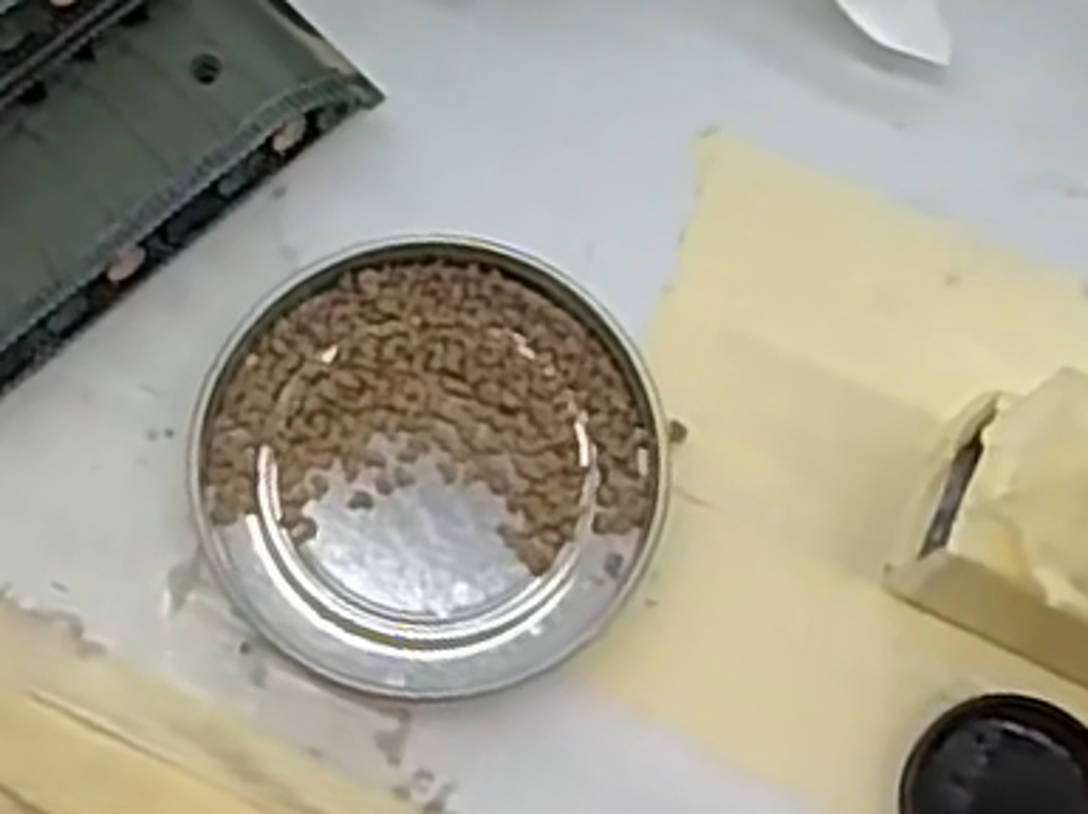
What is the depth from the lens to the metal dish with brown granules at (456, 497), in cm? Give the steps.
Edge pixels: (189, 469), (668, 469)
Real size parallel to the image plane: about 8.3 cm
Apparent size = 668 - 189 = 479 px
Focal length: about 1580 px
Distance = focal length * real size / apparent size = 1580 * 8.3 / 479 = 27.4 cm
